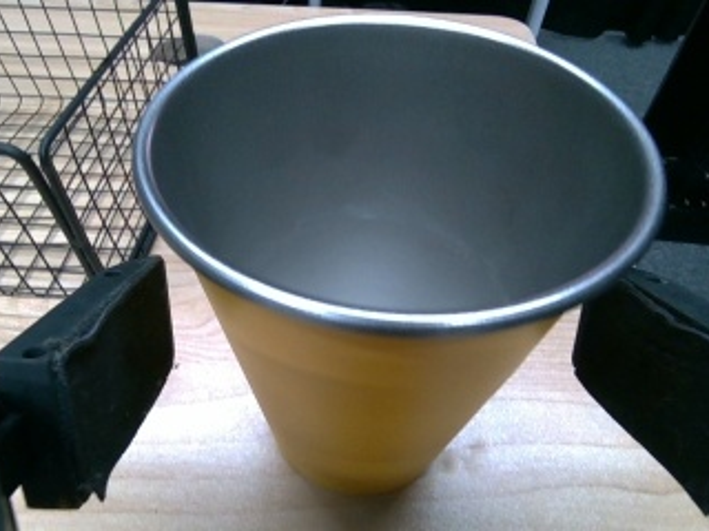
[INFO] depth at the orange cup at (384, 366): 0.063 m
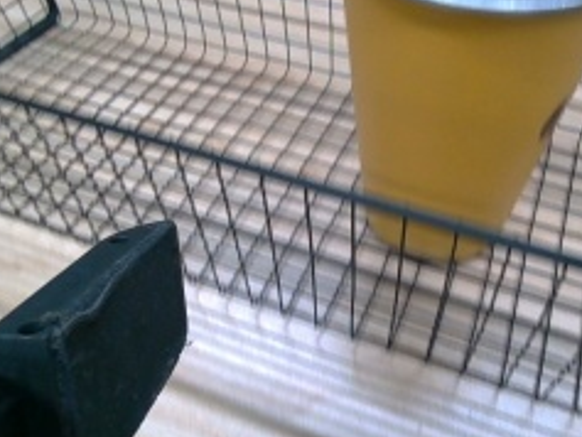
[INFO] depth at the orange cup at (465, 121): 0.141 m
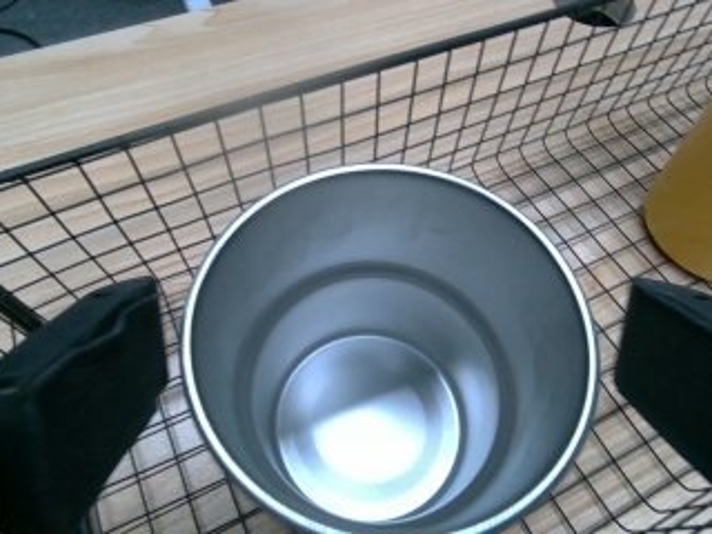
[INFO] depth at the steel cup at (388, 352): 0.173 m
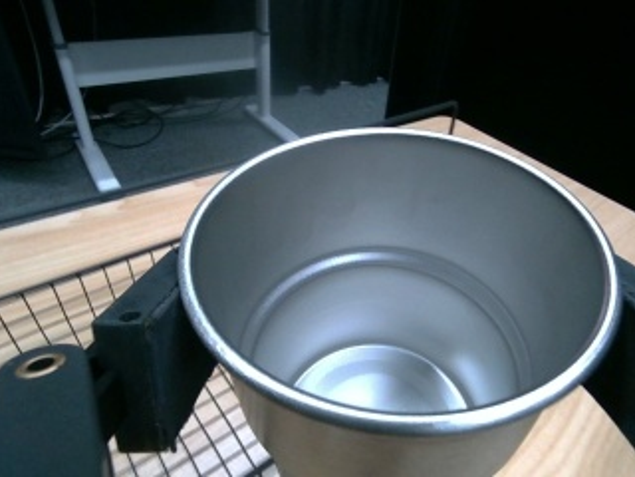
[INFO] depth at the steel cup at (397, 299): 0.117 m
